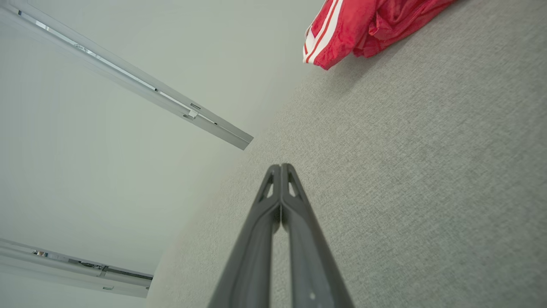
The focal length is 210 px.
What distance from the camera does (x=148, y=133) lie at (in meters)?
0.770

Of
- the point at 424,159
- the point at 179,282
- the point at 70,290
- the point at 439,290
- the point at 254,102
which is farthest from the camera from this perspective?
the point at 70,290

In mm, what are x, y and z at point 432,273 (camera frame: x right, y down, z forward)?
(94, 70, 123)

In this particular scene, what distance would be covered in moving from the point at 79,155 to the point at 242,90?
2.154 ft

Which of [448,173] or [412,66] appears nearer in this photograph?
[448,173]

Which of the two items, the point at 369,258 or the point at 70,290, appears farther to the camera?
the point at 70,290

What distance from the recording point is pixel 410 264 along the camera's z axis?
133 mm

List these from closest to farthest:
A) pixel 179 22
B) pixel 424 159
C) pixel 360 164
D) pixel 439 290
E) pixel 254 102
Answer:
1. pixel 439 290
2. pixel 424 159
3. pixel 360 164
4. pixel 179 22
5. pixel 254 102

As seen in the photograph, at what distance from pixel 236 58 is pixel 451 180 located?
0.675 meters

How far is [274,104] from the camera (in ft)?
2.544

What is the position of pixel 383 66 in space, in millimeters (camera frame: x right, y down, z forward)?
(121, -97, 230)

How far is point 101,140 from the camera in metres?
0.754

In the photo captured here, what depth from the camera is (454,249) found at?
12.0cm

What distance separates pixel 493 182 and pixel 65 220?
136.3 cm

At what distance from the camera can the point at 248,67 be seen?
0.697 metres

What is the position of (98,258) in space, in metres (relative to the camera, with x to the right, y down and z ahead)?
(-0.922, 0.542, 1.081)

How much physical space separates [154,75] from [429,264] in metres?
0.791

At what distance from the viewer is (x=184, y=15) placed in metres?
0.594

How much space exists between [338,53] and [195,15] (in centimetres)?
55.7

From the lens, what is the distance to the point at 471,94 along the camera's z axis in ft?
0.481

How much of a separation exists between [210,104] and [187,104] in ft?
0.262

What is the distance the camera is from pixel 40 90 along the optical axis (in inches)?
24.56

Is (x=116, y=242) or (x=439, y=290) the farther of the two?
(x=116, y=242)
